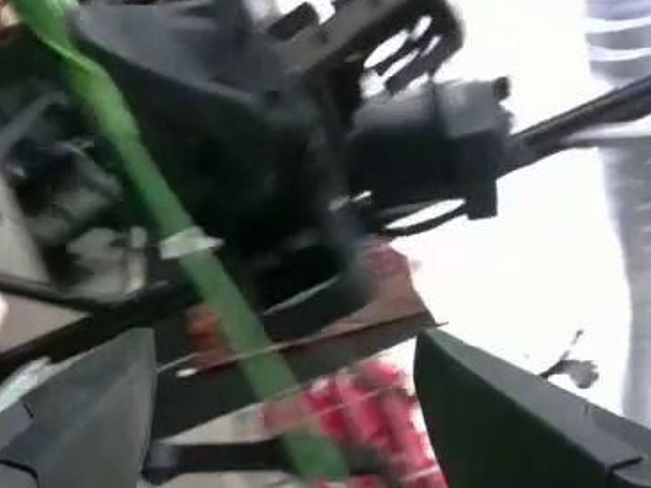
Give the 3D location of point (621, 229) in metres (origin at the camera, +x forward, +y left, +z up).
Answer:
(2.999, -1.407, 0.066)

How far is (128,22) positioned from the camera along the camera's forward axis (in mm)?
149

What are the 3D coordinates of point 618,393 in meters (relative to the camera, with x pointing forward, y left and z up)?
(3.433, -1.607, -0.833)

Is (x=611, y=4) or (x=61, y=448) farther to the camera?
(x=611, y=4)

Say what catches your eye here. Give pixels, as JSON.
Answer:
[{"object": "held stem", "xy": [203, 281]}]

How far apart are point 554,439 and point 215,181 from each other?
0.478 feet

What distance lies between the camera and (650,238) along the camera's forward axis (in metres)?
2.995

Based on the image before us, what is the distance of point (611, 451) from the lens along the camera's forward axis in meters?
0.067

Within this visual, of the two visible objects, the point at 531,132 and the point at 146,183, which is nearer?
the point at 146,183

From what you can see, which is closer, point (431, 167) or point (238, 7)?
point (238, 7)

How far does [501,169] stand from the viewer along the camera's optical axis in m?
0.257

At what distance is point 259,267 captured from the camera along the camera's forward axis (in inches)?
8.32

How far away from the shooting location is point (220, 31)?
18.1 centimetres

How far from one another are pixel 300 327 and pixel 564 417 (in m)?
0.134

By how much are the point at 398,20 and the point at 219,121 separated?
0.068 metres

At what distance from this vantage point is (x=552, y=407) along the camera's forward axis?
3.10 inches

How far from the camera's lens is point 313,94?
0.636ft

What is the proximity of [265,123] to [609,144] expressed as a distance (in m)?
0.677
